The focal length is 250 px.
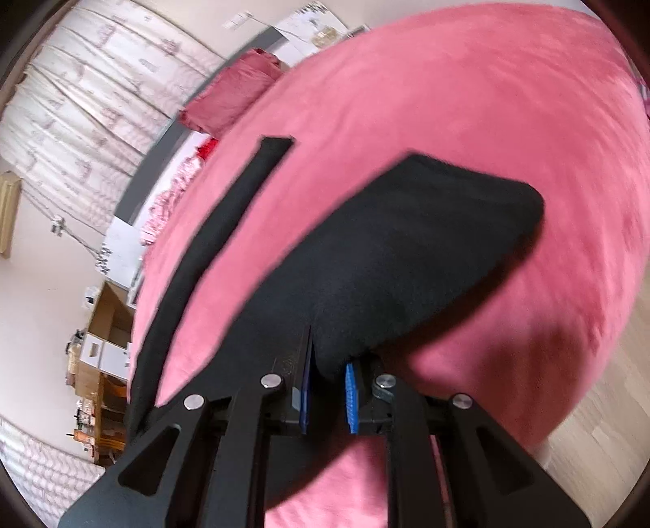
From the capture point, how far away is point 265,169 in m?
0.356

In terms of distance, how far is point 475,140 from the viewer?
16.3 cm

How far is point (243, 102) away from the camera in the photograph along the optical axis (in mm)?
1292

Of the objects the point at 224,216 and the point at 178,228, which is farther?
the point at 178,228

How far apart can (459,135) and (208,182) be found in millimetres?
910

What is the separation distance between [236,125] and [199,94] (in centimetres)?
49.3

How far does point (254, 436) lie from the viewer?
5.3 centimetres

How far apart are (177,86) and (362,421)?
2043 millimetres

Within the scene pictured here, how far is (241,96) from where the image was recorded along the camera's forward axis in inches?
49.96

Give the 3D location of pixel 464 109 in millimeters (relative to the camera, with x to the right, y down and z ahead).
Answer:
(146, -171, 188)

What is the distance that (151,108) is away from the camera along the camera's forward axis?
1161 millimetres

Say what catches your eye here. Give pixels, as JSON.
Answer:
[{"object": "blanket", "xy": [508, 122]}, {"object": "pants", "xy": [406, 252]}]

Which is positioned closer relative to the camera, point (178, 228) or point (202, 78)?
point (178, 228)

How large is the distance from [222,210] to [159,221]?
1.270 meters

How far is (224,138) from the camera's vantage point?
1.271 metres

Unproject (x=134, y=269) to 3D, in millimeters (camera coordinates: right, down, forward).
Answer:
(-1568, -34, 1645)

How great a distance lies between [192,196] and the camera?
97.5 centimetres

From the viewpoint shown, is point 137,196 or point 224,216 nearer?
point 224,216
